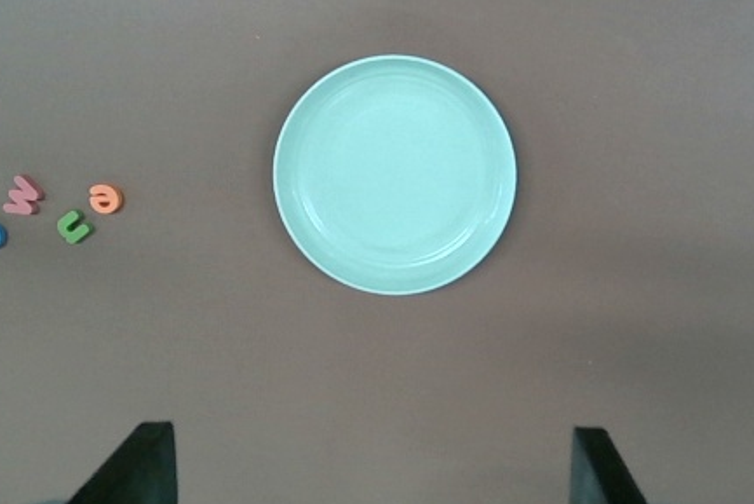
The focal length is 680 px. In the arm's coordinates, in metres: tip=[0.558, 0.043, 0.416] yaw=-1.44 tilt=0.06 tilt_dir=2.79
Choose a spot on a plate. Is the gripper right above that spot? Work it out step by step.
Plate: at (394, 163)
Where the gripper would land: (420, 182)
Offset right in the image ≈ -0.022 m
Offset up in the image ≈ 0.017 m
Image right, in the arm's axes = (cos(yaw), sin(yaw)) = (cos(-1.44), sin(-1.44)) = (0.130, -0.991)
Image up, in the arm's axes = (-sin(yaw), cos(yaw)) = (0.991, 0.130)
Move = offset right × image right + offset up × image up = -0.022 × (0.130, -0.991) + 0.017 × (0.991, 0.130) = (0.014, 0.024) m
Target = tip + move = (0.558, 0.043) + (0.014, 0.024) = (0.572, 0.067) m
Length of the move = √(0.014² + 0.024²) = 0.028 m
Lined up (within 0.02 m)? 0.028 ≥ 0.02, so no
